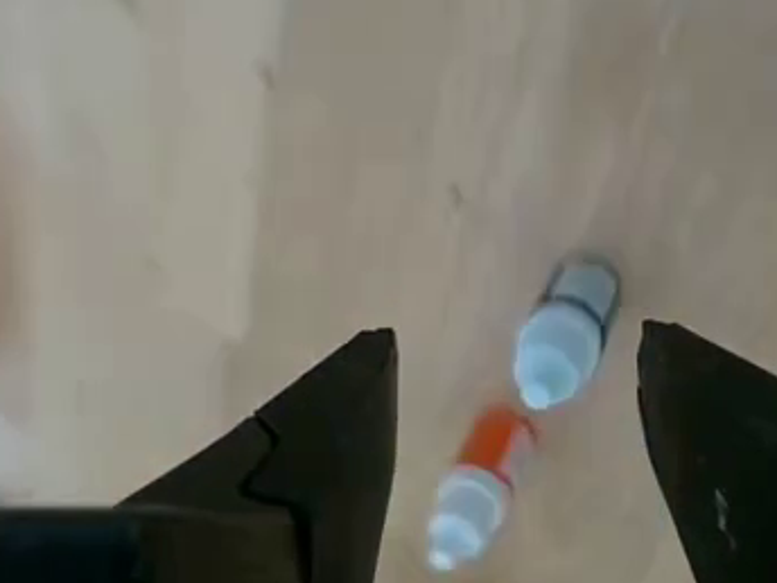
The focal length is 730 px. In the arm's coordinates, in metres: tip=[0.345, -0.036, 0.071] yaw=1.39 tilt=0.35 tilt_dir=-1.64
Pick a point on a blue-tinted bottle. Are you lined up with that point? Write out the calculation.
Blue-tinted bottle: at (568, 337)
Where the gripper would land: (593, 185)
Gap right in the image ≈ 0.001 m
Gap up in the image ≈ -0.022 m
Image right, in the arm's axes = (cos(yaw), sin(yaw)) = (cos(1.39), sin(1.39)) = (0.180, 0.984)
Image up, in the arm's axes = (-sin(yaw), cos(yaw)) = (-0.984, 0.180)
Move = gap right * image right + gap up * image up = 0.001 * (0.180, 0.984) + (-0.022) * (-0.984, 0.180) = (0.022, -0.003) m
Goal = tip + move = (0.345, -0.036) + (0.022, -0.003) = (0.367, -0.039) m
Distance to move = sqrt(0.022^2 + (-0.003)^2) = 0.022 m
Lined up (within 0.02 m)? 0.022 >= 0.02, so no
